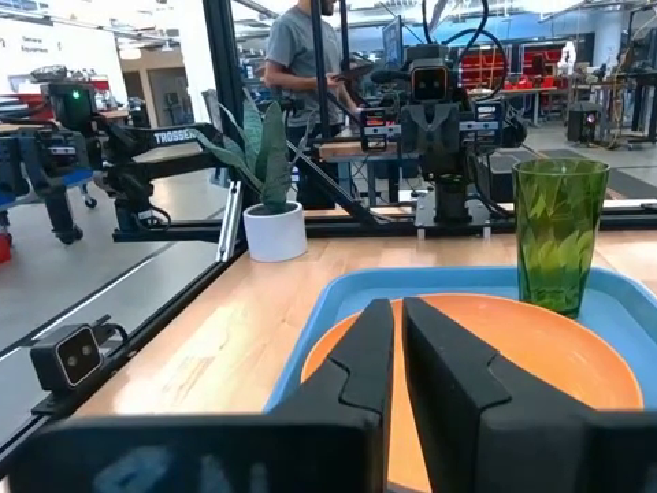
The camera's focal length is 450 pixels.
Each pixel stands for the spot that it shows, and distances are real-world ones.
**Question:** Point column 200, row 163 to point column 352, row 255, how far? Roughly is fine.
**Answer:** 346 mm

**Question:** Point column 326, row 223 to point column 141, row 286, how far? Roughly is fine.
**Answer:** 2653 mm

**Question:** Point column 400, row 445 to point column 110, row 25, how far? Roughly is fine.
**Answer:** 5858 mm

